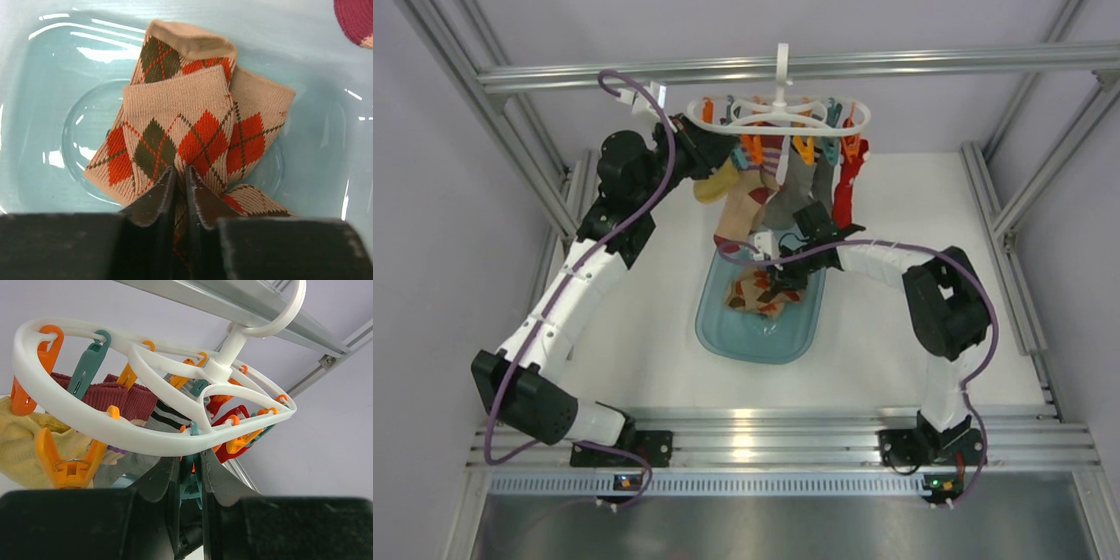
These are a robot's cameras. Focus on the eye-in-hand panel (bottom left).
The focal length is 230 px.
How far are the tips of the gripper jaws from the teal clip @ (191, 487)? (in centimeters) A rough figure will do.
3 centimeters
